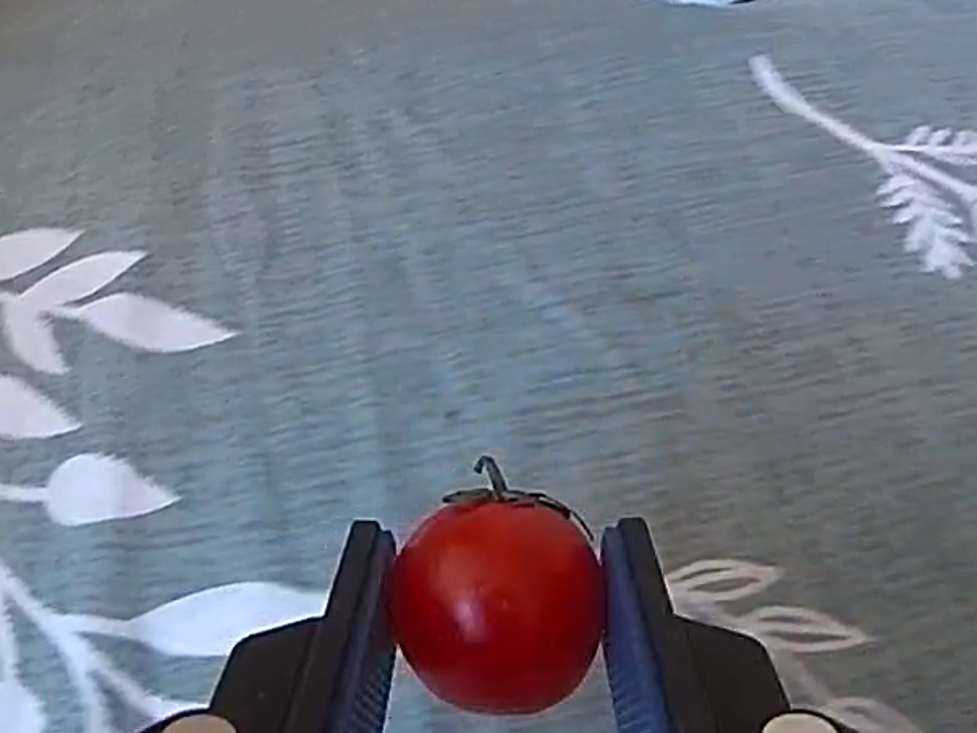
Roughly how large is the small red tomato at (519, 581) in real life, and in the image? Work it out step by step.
True size ≈ 2.6 cm
Edge pixels: (424, 681), (578, 522)
Apparent size = √((578 - 424)² + (681 - 522)²) = 221 px
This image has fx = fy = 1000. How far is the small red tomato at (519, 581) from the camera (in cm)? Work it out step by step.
Distance = focal length × true size / apparent size = 1000 × 2.6 / 221 = 11.8 cm
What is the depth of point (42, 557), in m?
0.184
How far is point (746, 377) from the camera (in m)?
0.222
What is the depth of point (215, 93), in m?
0.304
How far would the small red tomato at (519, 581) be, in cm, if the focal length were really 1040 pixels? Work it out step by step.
Distance = focal length × true size / apparent size = 1040 × 2.6 / 221 = 12.2 cm
